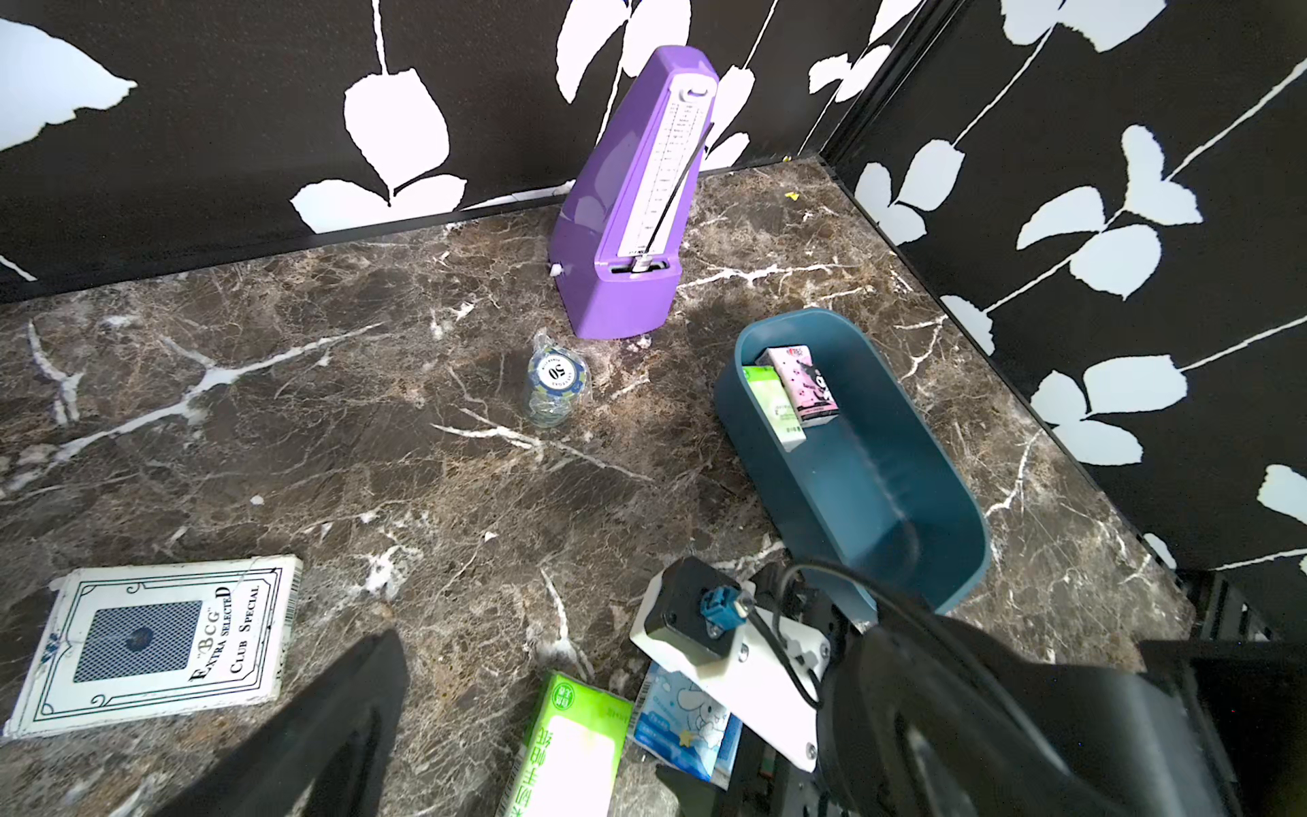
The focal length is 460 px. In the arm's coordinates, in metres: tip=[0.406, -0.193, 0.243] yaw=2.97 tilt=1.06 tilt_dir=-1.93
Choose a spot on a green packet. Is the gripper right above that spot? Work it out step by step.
Green packet: pixel (569, 756)
Spot straight below the gripper: (522, 686)
Error right in the picture: about 0.026 m
Error up in the picture: about -0.030 m
Picture right, in the arm's axes = (cos(yaw), sin(yaw)) = (cos(2.97), sin(2.97)) = (-0.985, 0.171)
Picture up, in the arm's axes = (-sin(yaw), cos(yaw)) = (-0.171, -0.985)
Move = error right * picture right + error up * picture up = 0.026 * (-0.985, 0.171) + (-0.030) * (-0.171, -0.985) = (-0.020, 0.034) m
Goal = tip + move = (0.406, -0.193) + (-0.020, 0.034) = (0.386, -0.159) m
Distance to move = sqrt((-0.020)^2 + 0.034^2) = 0.039 m
Lined up (within 0.02 m)? 0.039 >= 0.02, so no
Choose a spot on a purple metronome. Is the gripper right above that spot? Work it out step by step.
Purple metronome: pixel (619, 228)
Spot straight below the gripper: (522, 686)
Error right in the picture: about 0.023 m
Error up in the picture: about 0.275 m
Picture right, in the arm's axes = (cos(yaw), sin(yaw)) = (cos(2.97), sin(2.97)) = (-0.985, 0.171)
Picture up, in the arm's axes = (-sin(yaw), cos(yaw)) = (-0.171, -0.985)
Move = error right * picture right + error up * picture up = 0.023 * (-0.985, 0.171) + 0.275 * (-0.171, -0.985) = (-0.070, -0.267) m
Goal = tip + move = (0.406, -0.193) + (-0.070, -0.267) = (0.336, -0.460) m
Distance to move = sqrt((-0.070)^2 + (-0.267)^2) = 0.276 m
Lined up (within 0.02 m)? 0.276 >= 0.02, so no
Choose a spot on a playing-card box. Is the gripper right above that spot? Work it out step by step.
Playing-card box: pixel (160, 639)
Spot straight below the gripper: (522, 686)
Error right in the picture: about -0.176 m
Error up in the picture: about 0.016 m
Picture right, in the arm's axes = (cos(yaw), sin(yaw)) = (cos(2.97), sin(2.97)) = (-0.985, 0.171)
Picture up, in the arm's axes = (-sin(yaw), cos(yaw)) = (-0.171, -0.985)
Move = error right * picture right + error up * picture up = -0.176 * (-0.985, 0.171) + 0.016 * (-0.171, -0.985) = (0.171, -0.046) m
Goal = tip + move = (0.406, -0.193) + (0.171, -0.046) = (0.577, -0.239) m
Distance to move = sqrt(0.171^2 + (-0.046)^2) = 0.177 m
Lined up (within 0.02 m)? 0.177 >= 0.02, so no
